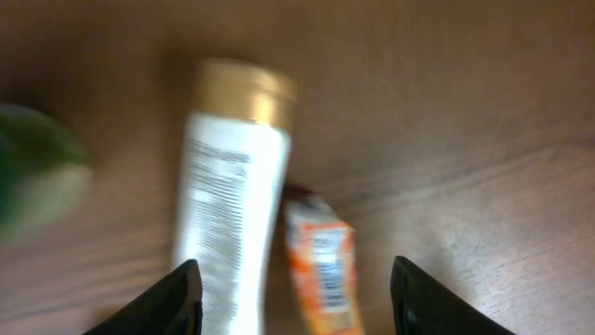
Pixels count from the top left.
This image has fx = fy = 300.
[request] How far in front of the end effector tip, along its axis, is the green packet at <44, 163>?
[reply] 56 millimetres.
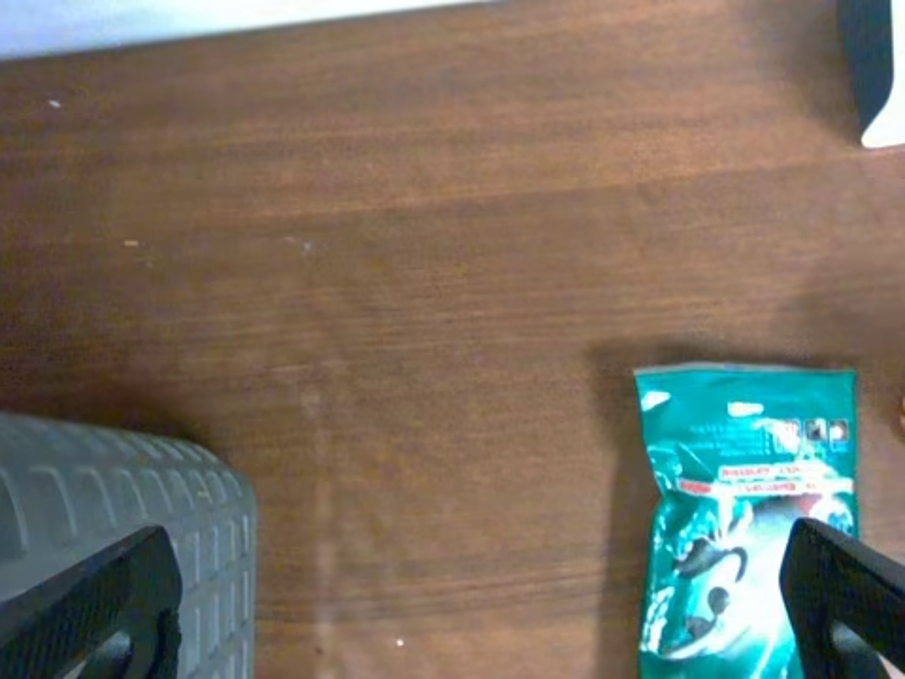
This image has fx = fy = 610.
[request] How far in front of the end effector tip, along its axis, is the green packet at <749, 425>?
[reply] 223 millimetres.
